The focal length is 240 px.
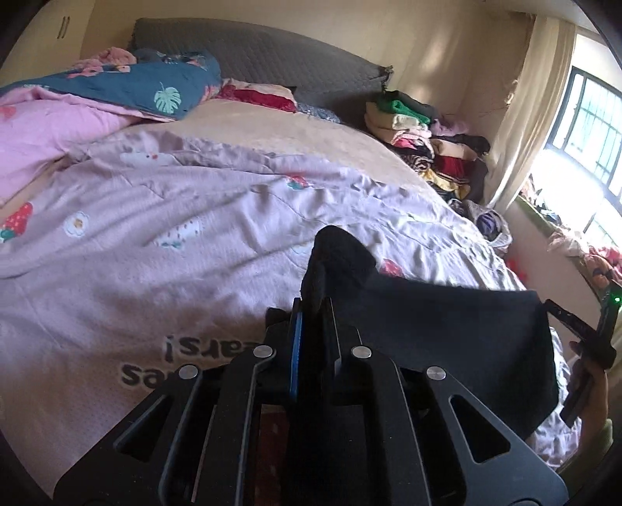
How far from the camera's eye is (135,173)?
0.284 meters

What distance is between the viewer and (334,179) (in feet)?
1.645

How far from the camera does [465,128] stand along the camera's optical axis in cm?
143.2

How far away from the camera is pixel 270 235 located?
0.297 metres

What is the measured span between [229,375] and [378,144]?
58.57 inches

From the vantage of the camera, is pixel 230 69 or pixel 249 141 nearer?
pixel 249 141

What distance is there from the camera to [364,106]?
1634mm

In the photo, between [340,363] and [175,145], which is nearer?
[340,363]

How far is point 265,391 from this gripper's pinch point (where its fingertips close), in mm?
68

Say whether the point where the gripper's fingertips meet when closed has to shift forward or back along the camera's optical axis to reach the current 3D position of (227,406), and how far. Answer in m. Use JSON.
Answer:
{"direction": "back", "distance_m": 0.077}

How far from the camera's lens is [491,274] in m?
0.480

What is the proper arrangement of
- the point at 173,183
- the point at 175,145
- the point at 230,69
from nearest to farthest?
1. the point at 173,183
2. the point at 175,145
3. the point at 230,69

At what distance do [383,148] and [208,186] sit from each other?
1.214 meters

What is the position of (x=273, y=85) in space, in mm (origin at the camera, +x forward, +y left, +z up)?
(1364, 257, 1122)

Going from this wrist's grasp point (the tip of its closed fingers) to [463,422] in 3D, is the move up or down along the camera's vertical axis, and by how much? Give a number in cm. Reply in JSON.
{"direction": "down", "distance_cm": 1.7}

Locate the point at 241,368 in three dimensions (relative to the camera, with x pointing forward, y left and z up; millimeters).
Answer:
(69, 23, -39)

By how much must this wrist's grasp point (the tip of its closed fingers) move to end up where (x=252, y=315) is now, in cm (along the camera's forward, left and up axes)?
(7.4, 5.1, -2.4)

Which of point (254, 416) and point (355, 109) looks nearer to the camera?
point (254, 416)

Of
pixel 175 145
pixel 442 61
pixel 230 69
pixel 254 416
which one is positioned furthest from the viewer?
pixel 442 61

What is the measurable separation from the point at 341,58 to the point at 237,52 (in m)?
0.786

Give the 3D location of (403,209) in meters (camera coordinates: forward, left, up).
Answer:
(0.549, -0.228, 0.096)

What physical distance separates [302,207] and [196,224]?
0.176 m

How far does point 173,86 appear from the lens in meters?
0.556

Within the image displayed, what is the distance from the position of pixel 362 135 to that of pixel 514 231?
136.6 cm

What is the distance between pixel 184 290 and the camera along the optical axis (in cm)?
19.2

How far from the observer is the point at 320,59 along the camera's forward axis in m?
1.396

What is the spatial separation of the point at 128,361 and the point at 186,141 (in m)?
0.418
